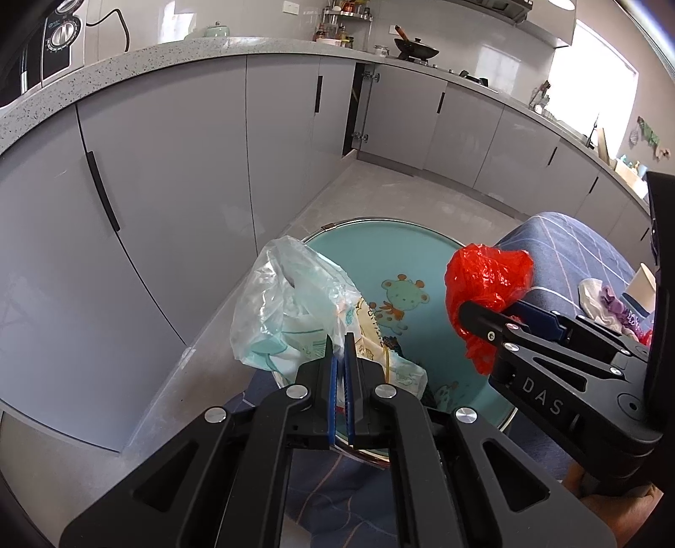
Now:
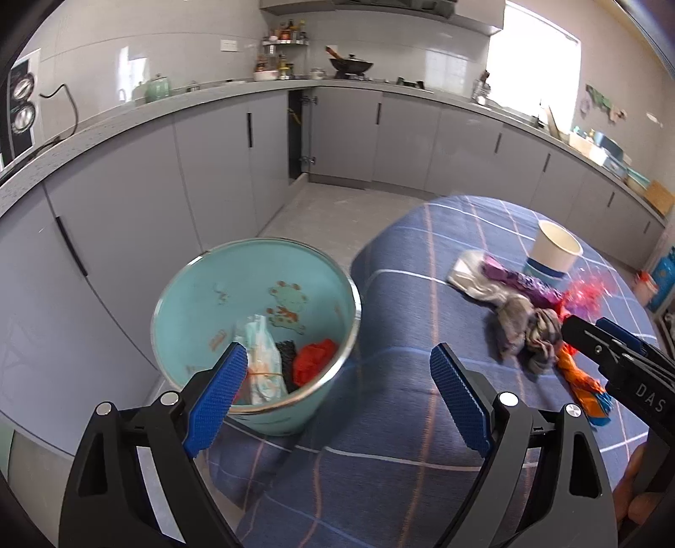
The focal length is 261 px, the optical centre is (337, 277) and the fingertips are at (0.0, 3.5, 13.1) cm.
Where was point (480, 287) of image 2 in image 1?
[604, 318]
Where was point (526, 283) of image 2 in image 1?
[630, 320]
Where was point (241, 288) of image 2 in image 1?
[353, 277]
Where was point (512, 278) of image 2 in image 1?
[625, 314]
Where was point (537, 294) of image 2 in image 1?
[632, 329]
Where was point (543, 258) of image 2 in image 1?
[639, 297]
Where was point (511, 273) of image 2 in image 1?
[626, 309]
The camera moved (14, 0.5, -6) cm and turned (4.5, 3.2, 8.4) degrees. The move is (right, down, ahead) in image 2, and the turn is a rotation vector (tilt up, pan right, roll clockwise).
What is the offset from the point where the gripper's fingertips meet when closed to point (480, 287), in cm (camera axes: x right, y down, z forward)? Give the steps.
Same point in image 1: (604, 318)
Lens distortion: too large to triangulate
Depth by eye ~ 24.3 cm
Right of the camera ~ 14.9 cm
Down from the camera ~ 1.1 cm
From the fingertips = (right, down, depth) - fingertips = (14.9, 1.1, 24.3) - (0.0, 3.5, 13.1) = (14.9, -2.4, 11.2) cm
Would closing now pinch that exact spot? no
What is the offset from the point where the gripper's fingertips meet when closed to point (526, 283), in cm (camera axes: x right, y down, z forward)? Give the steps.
Same point in image 1: (630, 320)
Lens distortion: too large to triangulate
Depth by eye ~ 22.5 cm
Right of the camera ~ 20.1 cm
Down from the camera ~ 0.7 cm
From the fingertips = (right, down, depth) - fingertips = (20.1, 0.7, 22.5) - (0.0, 3.5, 13.1) = (20.1, -2.8, 9.4) cm
Would closing now pinch that exact spot? no
